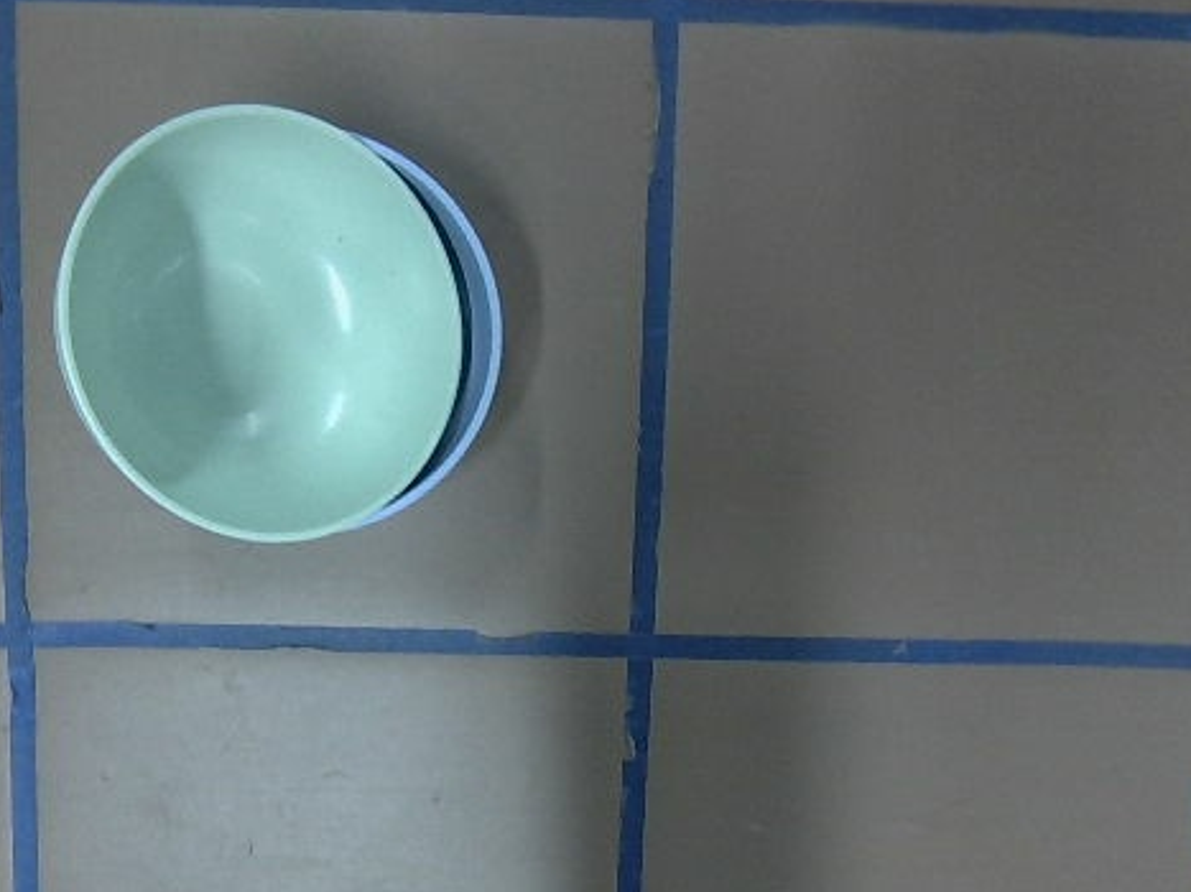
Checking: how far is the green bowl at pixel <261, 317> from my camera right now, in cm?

~43.2cm.

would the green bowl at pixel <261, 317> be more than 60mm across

Yes.

